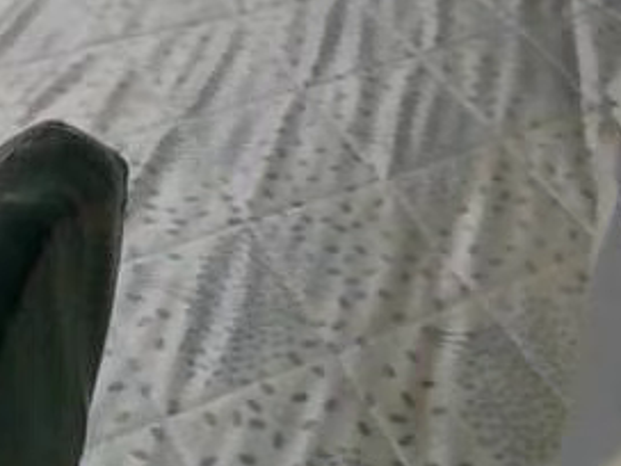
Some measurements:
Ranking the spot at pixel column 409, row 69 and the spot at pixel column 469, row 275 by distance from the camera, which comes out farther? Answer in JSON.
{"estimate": "spot at pixel column 409, row 69"}
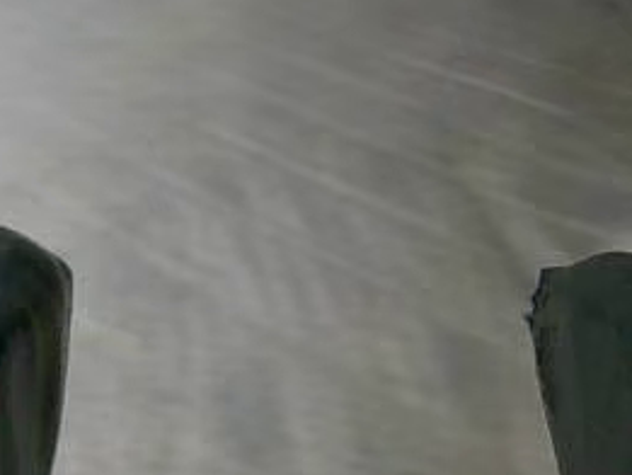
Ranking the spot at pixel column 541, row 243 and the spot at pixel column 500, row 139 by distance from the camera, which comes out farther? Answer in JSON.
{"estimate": "spot at pixel column 500, row 139"}
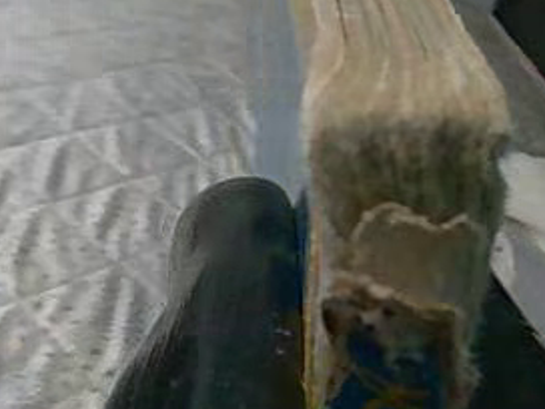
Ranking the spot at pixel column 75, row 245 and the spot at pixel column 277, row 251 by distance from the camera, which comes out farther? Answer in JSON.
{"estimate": "spot at pixel column 75, row 245"}
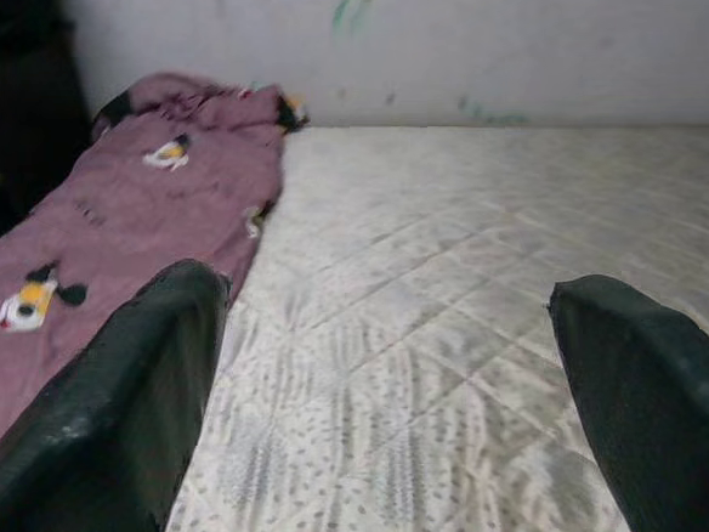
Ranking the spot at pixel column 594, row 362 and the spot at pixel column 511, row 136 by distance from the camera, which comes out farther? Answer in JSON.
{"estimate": "spot at pixel column 511, row 136"}
